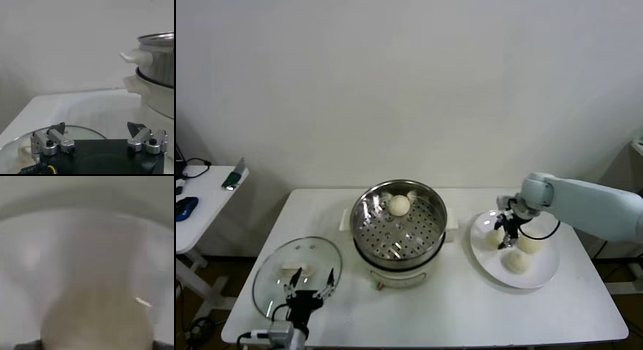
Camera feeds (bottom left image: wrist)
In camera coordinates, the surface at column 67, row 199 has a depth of 28.8 cm.
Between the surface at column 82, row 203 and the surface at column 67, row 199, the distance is 1.2 cm.
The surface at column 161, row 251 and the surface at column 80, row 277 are 6.3 cm apart.
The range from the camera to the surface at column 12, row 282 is 26.7 cm.
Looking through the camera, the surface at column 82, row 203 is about 28.9 cm away.
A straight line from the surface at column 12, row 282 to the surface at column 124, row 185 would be 11.6 cm long.
